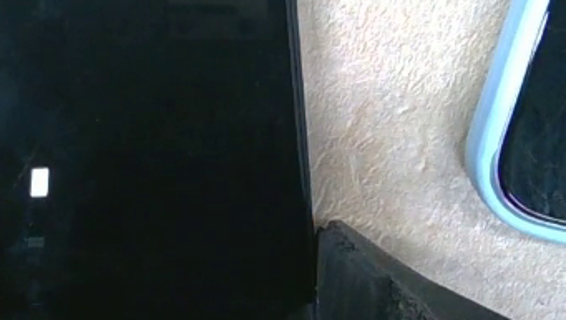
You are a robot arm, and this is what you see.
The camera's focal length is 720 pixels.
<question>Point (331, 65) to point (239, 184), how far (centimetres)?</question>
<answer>Between point (331, 65) and point (239, 184), the distance is 3.0 cm.</answer>
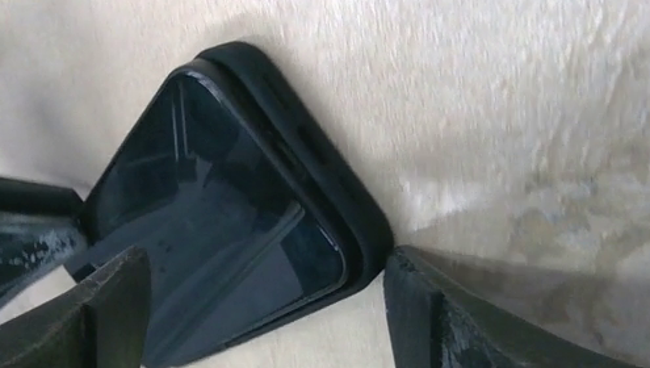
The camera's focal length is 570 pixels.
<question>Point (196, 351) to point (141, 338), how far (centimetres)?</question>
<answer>Between point (196, 351) and point (141, 338), the distance is 7.9 cm.</answer>
